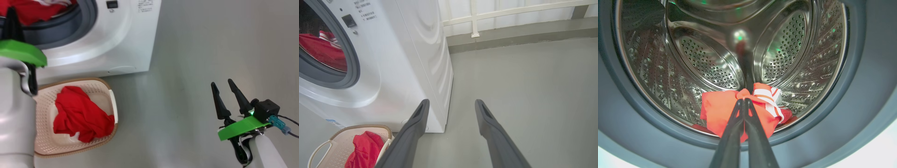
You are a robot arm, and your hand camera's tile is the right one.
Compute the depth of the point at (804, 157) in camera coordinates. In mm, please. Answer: That's 161 mm.
